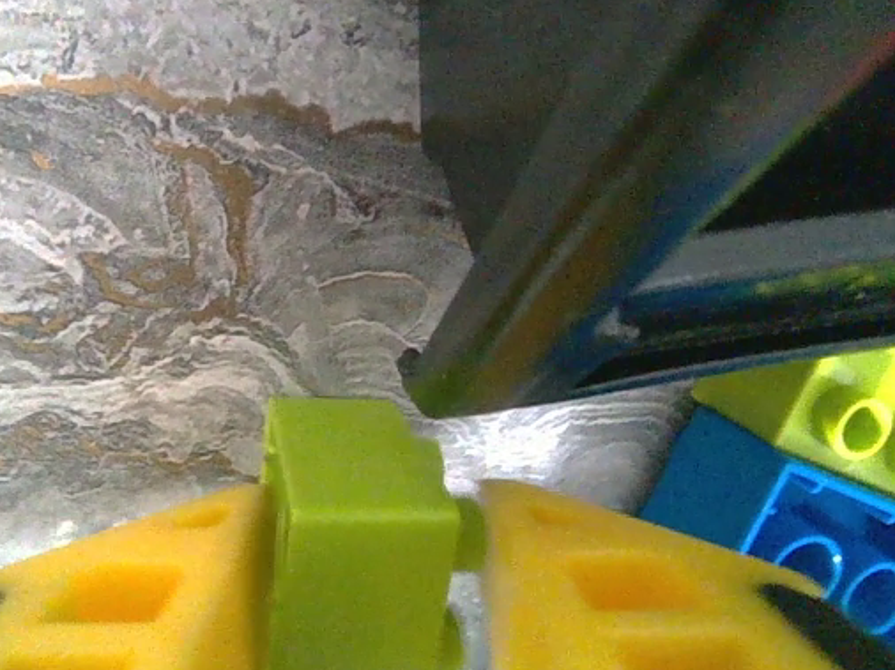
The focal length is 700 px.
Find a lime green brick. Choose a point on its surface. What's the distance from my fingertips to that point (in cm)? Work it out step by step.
Where the fingertips would meet: at (372, 520), depth ≈ 9.3 cm
Lime green brick: at (351, 513), depth ≈ 7.5 cm
Ahead = object depth - fingertip depth = 7.5 - 9.3 = -1.8 cm
Right of the fingertips ≈ -0.3 cm
Down from the fingertips ≈ -0.8 cm
Straight-line distance = √(ahead² + right² + down²) = √((-1.8)² + (-0.3)² + (-0.8)²) = 2.0 cm
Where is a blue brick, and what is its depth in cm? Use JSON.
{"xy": [779, 525], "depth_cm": 10.2}
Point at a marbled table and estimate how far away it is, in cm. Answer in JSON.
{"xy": [55, 188], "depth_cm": 9.1}
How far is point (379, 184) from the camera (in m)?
0.099
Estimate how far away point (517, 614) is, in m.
0.063
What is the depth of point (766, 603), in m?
0.059
